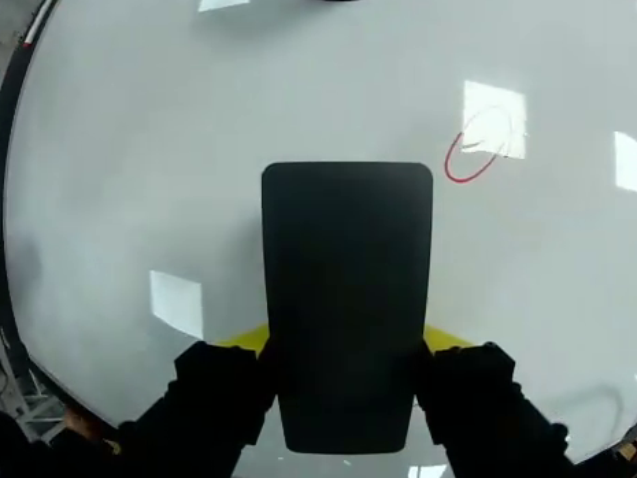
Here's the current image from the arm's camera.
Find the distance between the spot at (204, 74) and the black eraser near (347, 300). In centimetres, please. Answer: 16.5cm
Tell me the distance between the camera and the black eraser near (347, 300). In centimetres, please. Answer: 8.5cm
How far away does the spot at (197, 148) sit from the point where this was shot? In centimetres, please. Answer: 16.1cm
